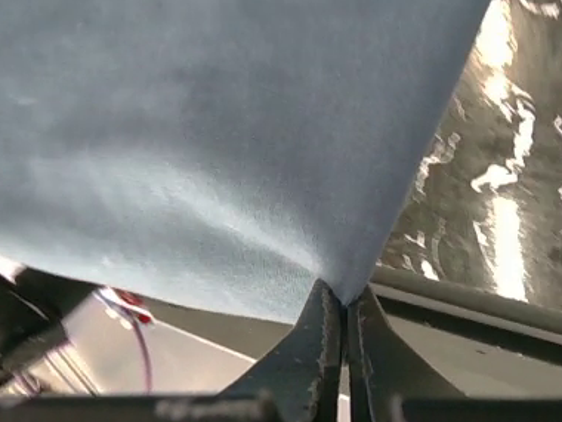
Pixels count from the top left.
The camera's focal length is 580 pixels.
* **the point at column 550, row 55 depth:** 20.2 cm
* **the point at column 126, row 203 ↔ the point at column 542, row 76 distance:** 16.0 cm
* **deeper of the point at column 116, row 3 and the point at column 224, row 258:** the point at column 116, row 3
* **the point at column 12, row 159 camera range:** 24.2 cm
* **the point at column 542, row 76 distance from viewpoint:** 20.9 cm
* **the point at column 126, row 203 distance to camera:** 21.1 cm
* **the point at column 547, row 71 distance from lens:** 20.7 cm
